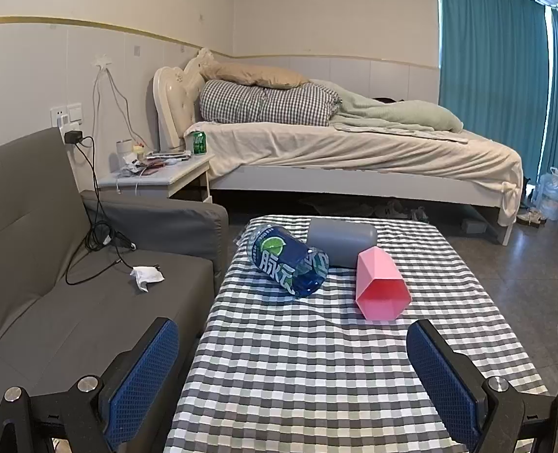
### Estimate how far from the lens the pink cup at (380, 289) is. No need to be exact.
That's 33 cm.

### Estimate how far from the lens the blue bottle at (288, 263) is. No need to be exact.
That's 37 cm.

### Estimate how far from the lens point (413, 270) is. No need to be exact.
That's 44 cm.

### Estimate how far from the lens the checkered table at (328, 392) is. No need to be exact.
That's 25 cm.

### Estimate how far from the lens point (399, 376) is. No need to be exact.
That's 26 cm.

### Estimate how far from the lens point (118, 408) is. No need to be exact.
That's 6 cm.

